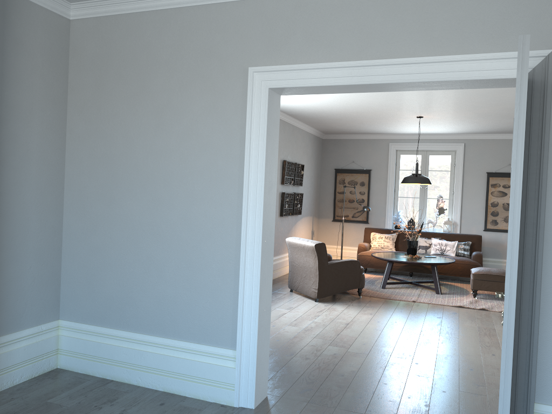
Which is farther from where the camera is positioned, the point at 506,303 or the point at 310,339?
the point at 310,339

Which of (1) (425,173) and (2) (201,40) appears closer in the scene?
(2) (201,40)

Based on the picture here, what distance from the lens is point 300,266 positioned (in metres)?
6.63

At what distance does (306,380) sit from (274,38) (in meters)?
2.47

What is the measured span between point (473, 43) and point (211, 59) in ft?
5.36

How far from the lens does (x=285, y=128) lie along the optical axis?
8.19m

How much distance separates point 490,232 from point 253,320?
24.5ft

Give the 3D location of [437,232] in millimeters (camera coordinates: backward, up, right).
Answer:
(-9005, -541, 3051)

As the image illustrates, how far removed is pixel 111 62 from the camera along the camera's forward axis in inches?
138

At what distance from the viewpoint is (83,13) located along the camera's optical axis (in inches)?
140

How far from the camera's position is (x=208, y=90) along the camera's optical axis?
322 cm

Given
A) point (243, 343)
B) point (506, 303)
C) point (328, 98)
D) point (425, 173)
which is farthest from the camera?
point (425, 173)

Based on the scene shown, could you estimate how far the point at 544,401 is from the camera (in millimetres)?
2508

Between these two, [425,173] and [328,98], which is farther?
[425,173]

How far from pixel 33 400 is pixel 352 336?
290 centimetres

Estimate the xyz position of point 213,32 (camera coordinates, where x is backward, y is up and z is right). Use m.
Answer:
(-3.21, 1.15, -0.42)

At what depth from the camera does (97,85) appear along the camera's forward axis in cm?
355

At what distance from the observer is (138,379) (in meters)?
3.37

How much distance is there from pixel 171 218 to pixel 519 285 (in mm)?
2197

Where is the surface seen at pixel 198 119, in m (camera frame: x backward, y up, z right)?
(-3.25, 0.57, -0.53)

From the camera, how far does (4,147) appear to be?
3.17 meters

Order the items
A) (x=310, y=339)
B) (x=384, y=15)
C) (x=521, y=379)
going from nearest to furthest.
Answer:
(x=521, y=379) → (x=384, y=15) → (x=310, y=339)

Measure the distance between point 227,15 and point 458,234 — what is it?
23.1 feet
